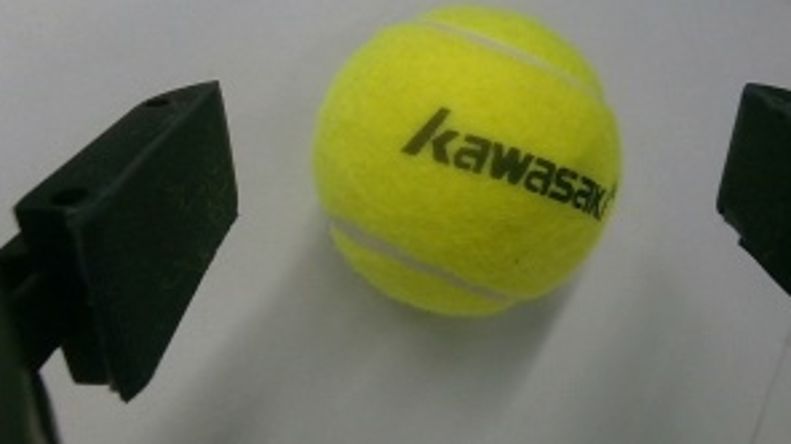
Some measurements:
<question>Is the breadth of the tennis ball smaller than 0.03m?</question>
<answer>no</answer>
<question>Looking at this photo, what's the depth of the tennis ball (metres)?</question>
<answer>~0.099m</answer>
